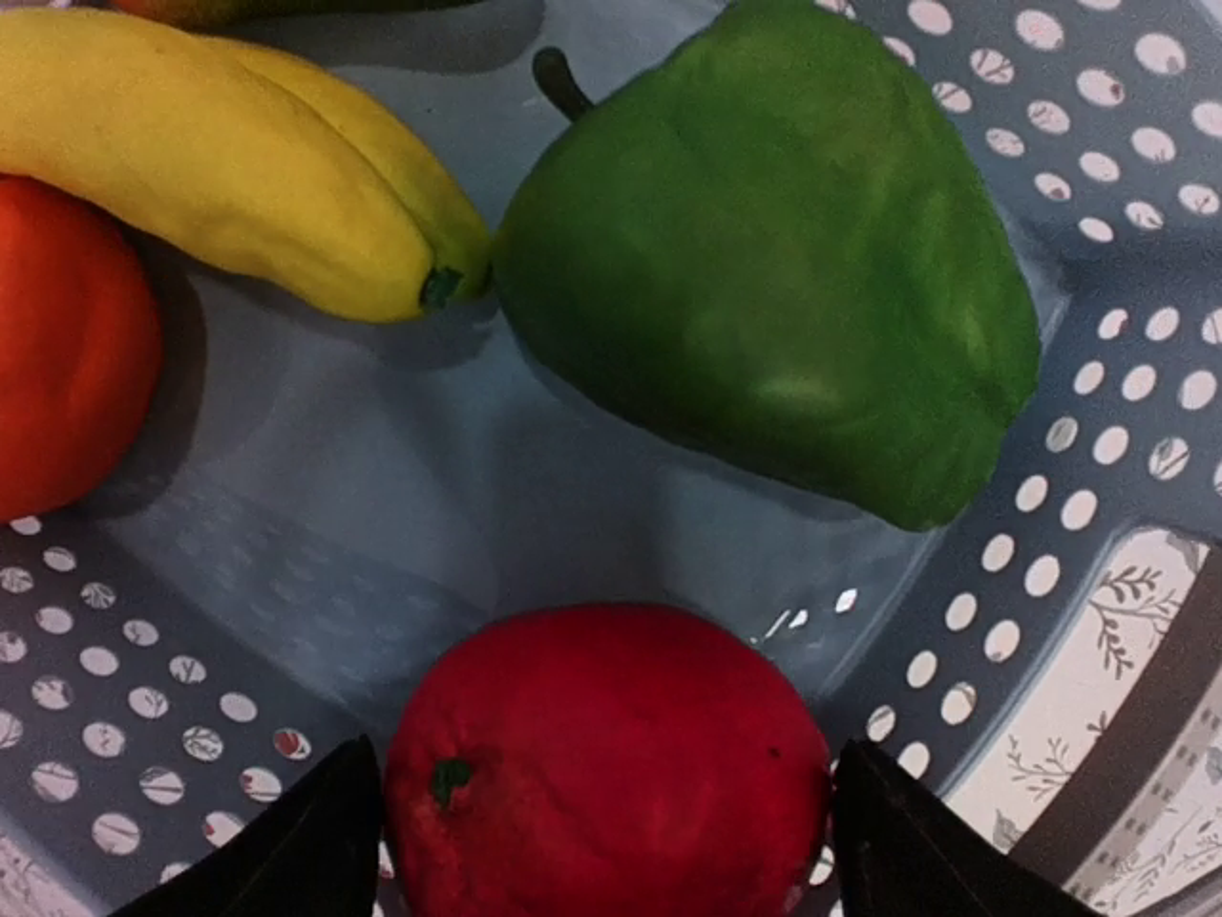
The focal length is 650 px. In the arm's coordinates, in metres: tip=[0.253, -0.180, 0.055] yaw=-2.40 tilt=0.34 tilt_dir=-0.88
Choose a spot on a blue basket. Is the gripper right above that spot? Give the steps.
Blue basket: pixel (1070, 478)
Spot straight below the gripper: (607, 779)
Gap right in the image ≈ 0.091 m
Gap up in the image ≈ 0.044 m
Image right, in the arm's axes = (cos(yaw), sin(yaw)) = (cos(-2.40), sin(-2.40)) = (-0.737, -0.675)
Image up, in the arm's axes = (-sin(yaw), cos(yaw)) = (0.675, -0.737)
Move = gap right × image right + gap up × image up = 0.091 × (-0.737, -0.675) + 0.044 × (0.675, -0.737) = (-0.037, -0.094) m
Goal = tip + move = (0.253, -0.180) + (-0.037, -0.094) = (0.216, -0.274) m
Distance to move = √((-0.037)² + (-0.094)²) = 0.101 m
Lined up (within 0.02 m)? 0.101 ≥ 0.02, so no
